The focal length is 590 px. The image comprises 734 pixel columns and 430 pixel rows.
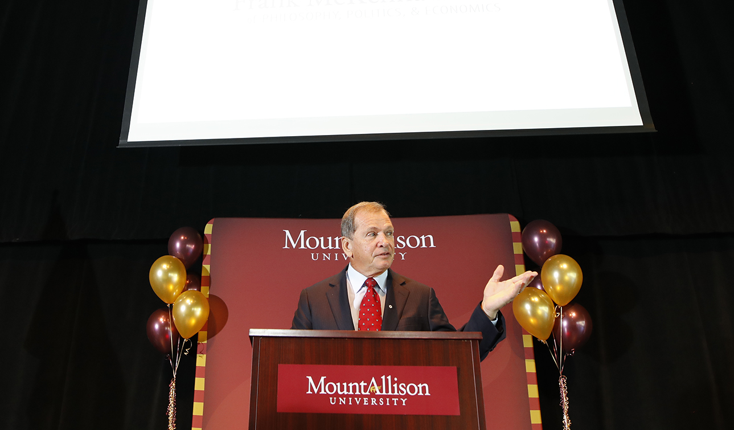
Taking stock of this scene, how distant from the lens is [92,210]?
3441 millimetres

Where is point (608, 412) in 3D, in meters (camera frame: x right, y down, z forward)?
(1.27, 1.03, 3.09)

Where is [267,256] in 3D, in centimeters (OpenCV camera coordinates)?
(-54, 23, 320)

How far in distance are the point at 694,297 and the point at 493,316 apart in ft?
5.33

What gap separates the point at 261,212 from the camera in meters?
3.48

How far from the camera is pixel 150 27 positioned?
3.51m

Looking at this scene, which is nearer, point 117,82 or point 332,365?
point 332,365

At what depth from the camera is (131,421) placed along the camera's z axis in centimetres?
316

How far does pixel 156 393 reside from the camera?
3.20 metres

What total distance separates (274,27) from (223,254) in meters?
1.36

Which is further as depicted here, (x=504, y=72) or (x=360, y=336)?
(x=504, y=72)

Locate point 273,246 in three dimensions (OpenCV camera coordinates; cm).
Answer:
(-51, 17, 322)

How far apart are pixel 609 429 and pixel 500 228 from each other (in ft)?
3.87

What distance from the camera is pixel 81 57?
3871mm

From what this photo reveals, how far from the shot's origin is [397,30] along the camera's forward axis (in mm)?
3402

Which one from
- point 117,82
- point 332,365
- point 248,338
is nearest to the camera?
point 332,365

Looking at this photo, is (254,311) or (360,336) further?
(254,311)

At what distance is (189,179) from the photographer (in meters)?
3.55

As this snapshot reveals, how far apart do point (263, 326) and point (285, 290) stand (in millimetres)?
229

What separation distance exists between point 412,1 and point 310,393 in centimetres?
262

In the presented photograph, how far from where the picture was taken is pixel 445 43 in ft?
11.0

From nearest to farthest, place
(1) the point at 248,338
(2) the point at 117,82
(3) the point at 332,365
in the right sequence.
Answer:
(3) the point at 332,365, (1) the point at 248,338, (2) the point at 117,82

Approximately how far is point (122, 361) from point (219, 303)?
2.32ft
